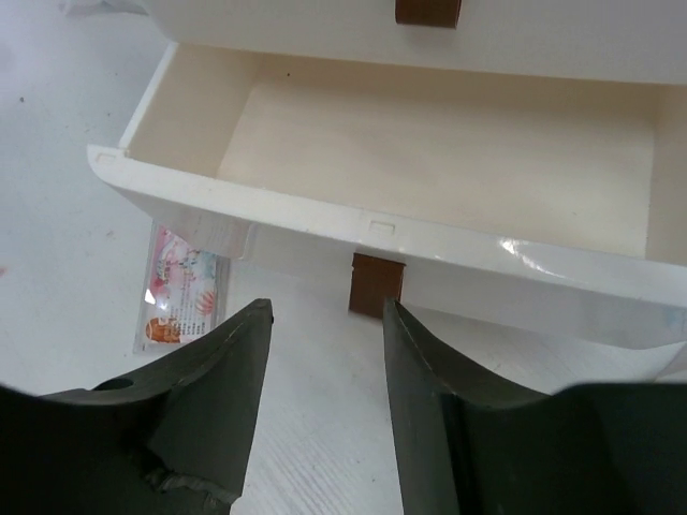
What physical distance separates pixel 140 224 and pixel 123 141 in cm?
18.3

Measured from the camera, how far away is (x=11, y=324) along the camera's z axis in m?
0.334

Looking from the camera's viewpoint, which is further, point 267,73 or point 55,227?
point 55,227

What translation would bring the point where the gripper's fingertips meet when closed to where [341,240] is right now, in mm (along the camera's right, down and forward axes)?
(6, -25, 2)

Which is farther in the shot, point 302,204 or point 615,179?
point 615,179

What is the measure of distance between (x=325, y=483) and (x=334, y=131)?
21.5 centimetres

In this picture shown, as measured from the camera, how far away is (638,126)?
0.688 feet

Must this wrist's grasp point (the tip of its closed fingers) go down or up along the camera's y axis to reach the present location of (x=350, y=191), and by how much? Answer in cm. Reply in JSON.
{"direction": "up", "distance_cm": 5.6}

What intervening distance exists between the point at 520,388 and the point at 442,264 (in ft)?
0.238

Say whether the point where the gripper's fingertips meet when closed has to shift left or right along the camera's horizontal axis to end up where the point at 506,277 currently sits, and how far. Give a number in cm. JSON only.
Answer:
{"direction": "right", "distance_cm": 6.0}

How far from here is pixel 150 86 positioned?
189 mm

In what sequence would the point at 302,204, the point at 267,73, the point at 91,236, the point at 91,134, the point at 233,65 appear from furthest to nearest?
the point at 91,134 → the point at 91,236 → the point at 267,73 → the point at 233,65 → the point at 302,204

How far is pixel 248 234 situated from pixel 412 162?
10.0 cm

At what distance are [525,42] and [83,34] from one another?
1.551 ft

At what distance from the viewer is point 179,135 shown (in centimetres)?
20.6

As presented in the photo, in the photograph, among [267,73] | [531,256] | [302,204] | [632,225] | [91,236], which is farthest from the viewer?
[91,236]

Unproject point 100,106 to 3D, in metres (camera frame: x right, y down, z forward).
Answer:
(-0.232, -0.150, 0.397)

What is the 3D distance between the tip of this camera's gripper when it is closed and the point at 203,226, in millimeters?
81

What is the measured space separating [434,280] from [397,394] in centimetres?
6.2

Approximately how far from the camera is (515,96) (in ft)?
0.734

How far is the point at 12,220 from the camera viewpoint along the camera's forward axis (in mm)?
369

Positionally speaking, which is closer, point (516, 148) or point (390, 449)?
point (516, 148)

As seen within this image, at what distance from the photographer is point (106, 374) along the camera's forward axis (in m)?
0.307

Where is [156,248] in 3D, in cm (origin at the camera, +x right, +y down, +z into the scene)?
(-14.4, -1.2, 32.0)

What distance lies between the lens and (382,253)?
0.150 meters

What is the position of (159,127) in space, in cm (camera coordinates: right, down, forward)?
(-8.5, -6.3, 19.2)

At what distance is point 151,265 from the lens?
317 mm
